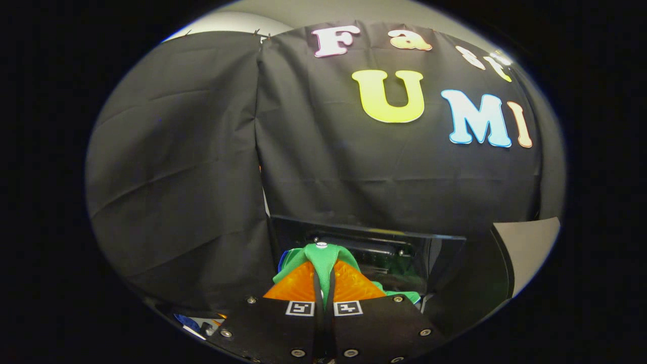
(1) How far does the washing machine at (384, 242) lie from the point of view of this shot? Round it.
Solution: ~24 cm
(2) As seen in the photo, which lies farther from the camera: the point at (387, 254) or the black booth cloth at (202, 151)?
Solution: The black booth cloth at (202, 151)
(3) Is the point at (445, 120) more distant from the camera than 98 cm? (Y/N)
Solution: N
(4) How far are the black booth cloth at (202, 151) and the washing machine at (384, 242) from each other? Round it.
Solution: ~69 cm
